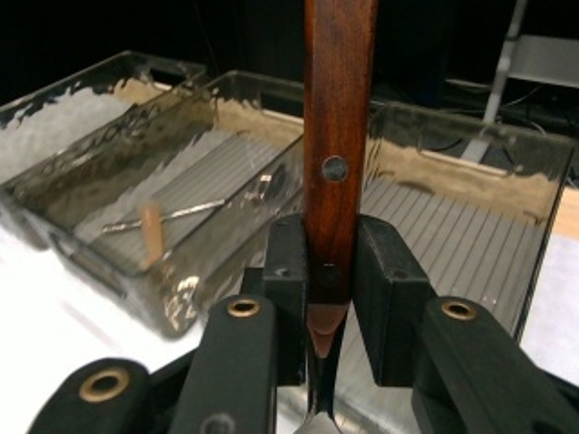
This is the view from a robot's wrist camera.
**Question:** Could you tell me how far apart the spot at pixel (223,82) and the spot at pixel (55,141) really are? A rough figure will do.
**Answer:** Approx. 23 cm.

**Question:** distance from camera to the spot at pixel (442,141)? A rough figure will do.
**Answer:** Approx. 36 cm.

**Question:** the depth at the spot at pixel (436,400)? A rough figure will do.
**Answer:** Approx. 7 cm.

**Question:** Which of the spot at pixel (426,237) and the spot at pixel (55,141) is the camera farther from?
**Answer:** The spot at pixel (55,141).

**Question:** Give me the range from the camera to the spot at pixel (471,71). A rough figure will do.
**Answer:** Approx. 180 cm.

